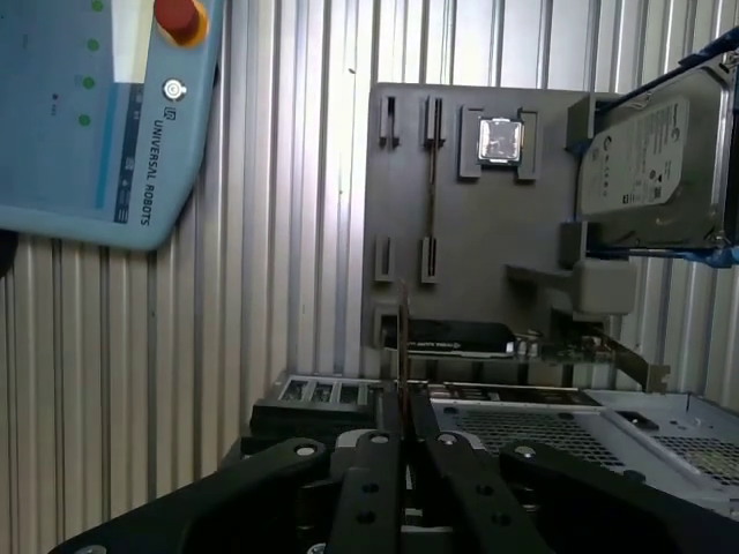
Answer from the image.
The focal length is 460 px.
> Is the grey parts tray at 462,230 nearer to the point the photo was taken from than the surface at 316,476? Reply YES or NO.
NO
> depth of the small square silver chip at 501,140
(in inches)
14.0 in
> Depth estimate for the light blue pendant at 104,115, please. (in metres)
0.341 m
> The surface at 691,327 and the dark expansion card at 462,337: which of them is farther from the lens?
The surface at 691,327
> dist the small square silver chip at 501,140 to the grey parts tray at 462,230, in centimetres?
7.6 cm
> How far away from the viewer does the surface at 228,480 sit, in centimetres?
9.3 cm
